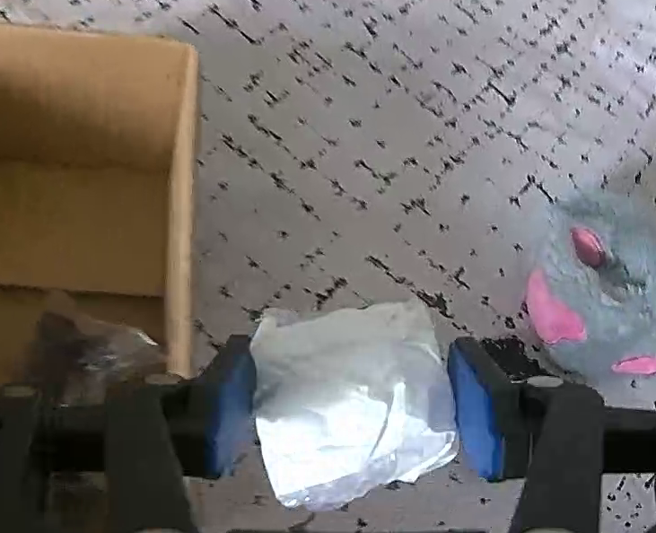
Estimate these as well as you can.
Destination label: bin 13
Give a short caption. Gripper with a shiny packet beside a cardboard box
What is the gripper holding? It is holding a crumpled white and silvery plastic packet between its blue pads.
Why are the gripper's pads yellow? The gripper's pads are blue, not yellow.
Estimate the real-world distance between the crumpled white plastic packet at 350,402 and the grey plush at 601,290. around 7.6 inches
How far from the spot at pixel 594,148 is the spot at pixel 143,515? around 15.6 inches
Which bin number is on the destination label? Bin 13
